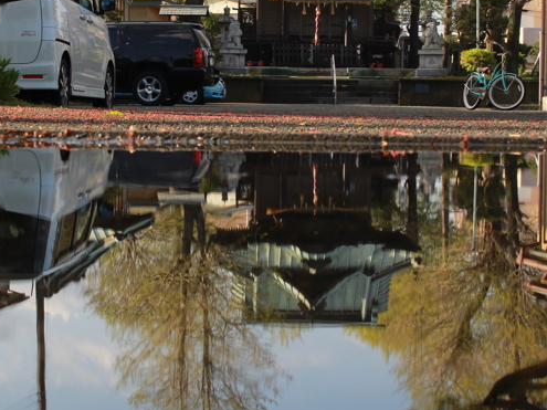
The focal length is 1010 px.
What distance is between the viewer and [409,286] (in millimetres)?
3596

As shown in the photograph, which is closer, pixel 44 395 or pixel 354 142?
pixel 44 395

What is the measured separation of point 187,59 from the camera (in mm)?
20930

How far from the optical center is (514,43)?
3972 centimetres

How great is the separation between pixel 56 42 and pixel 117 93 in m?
7.88

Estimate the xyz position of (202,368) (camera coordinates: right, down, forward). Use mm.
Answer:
(-181, 417, 2591)

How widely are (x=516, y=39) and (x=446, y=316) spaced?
1527 inches

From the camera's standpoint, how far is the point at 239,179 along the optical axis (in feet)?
22.7

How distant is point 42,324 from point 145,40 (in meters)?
18.4

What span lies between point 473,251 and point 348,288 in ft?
3.50

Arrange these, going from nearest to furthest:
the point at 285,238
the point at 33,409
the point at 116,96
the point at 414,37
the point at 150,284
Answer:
the point at 33,409 → the point at 150,284 → the point at 285,238 → the point at 116,96 → the point at 414,37

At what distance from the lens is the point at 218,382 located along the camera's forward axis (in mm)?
2481

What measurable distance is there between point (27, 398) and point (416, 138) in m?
7.90

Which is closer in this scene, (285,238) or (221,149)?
(285,238)

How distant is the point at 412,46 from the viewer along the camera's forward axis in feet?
130

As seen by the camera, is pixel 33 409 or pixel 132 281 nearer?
pixel 33 409

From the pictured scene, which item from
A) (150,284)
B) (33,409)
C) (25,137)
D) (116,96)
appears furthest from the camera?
(116,96)

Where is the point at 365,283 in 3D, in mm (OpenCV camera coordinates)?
(325, 278, 3617)

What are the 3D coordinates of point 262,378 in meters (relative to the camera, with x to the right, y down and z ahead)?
(-0.03, 0.43, 2.51)

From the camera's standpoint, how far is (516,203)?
6047mm

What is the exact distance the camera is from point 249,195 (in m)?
6.10

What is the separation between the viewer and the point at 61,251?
4.02 m

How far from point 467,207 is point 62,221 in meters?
2.36
